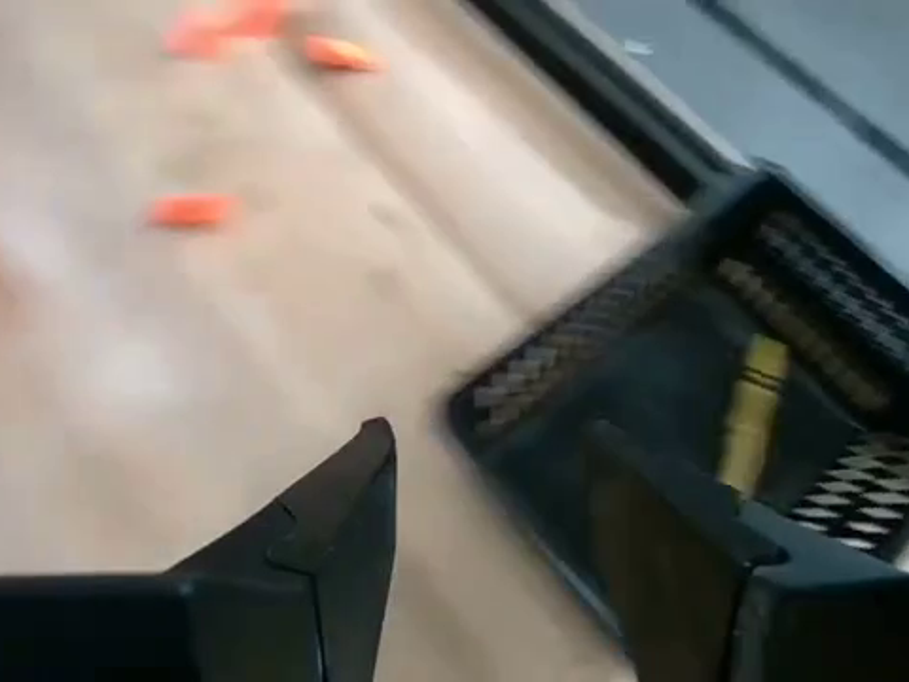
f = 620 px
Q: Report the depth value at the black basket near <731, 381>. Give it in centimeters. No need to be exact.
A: Roughly 24 cm.
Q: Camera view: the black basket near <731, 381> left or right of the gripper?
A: Right.
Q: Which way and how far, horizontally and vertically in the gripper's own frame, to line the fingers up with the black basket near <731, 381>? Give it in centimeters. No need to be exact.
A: Right by 10 cm and down by 4 cm.
